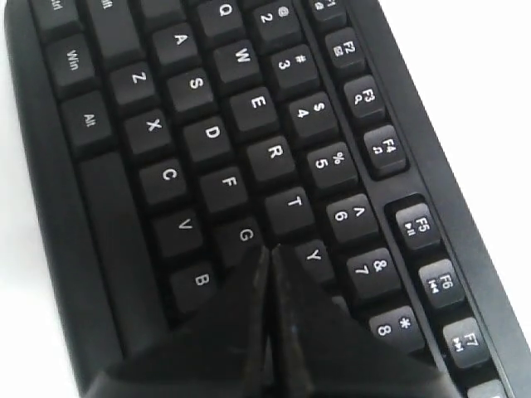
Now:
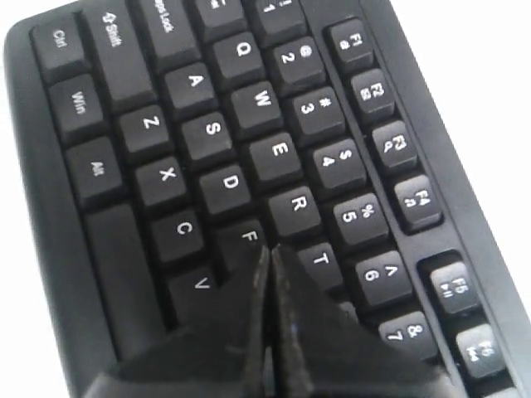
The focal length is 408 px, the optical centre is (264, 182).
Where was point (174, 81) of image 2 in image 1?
[161, 40]
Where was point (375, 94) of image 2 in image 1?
[347, 50]
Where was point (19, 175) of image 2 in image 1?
[19, 130]
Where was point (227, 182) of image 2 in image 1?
[209, 132]
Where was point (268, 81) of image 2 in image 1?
[248, 40]
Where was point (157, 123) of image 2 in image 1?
[144, 78]
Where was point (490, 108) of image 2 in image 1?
[459, 68]
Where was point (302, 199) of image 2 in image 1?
[278, 147]
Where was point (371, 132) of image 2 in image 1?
[343, 86]
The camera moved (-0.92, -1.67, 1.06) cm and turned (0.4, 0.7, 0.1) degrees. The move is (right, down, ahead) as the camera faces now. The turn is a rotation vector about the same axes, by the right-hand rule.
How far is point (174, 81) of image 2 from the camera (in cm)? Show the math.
Same point in image 1: (161, 40)
Lens distortion: small
With the camera's turn undone = (161, 40) rotated by (-0.4, -0.7, -0.1) degrees = (156, 43)
Parallax in y = 43 − 81 = -38 px
Pixels from centre = 43 − 182 = -139 px
Depth = (focal length × move down − pixels from centre × move ahead) ÷ parallax = (408 × (-1.67) − (-139) × 1.06) ÷ (-38) = (-681.36 − (-147.34)) ÷ (-38) = -534.02 ÷ (-38) = 14.1 cm
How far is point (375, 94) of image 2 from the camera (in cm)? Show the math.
Same point in image 1: (347, 50)
Lens distortion: small
With the camera's turn undone = (347, 50) rotated by (-0.4, -0.7, -0.1) degrees = (341, 53)
Parallax in y = 53 − 94 = -41 px
Pixels from centre = 53 − 182 = -129 px
Depth = (focal length × move down − pixels from centre × move ahead) ÷ parallax = (408 × (-1.67) − (-129) × 1.06) ÷ (-41) = (-681.36 − (-136.74)) ÷ (-41) = -544.62 ÷ (-41) = 13.3 cm
